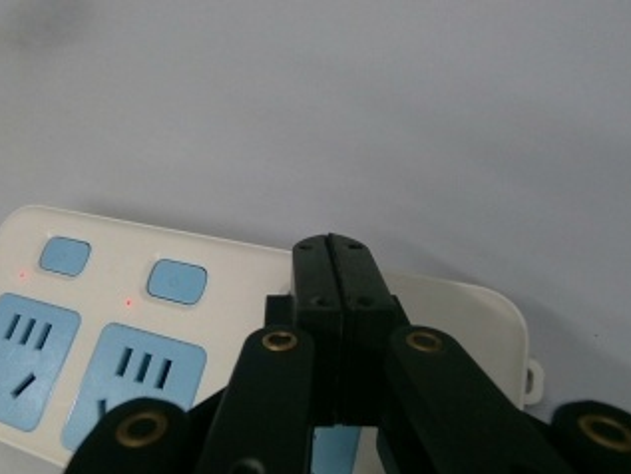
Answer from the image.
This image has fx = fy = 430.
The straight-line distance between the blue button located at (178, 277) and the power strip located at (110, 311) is 0.9 inches.
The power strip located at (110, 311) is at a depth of 4.9 inches.
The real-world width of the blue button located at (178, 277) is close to 0.4 inches.
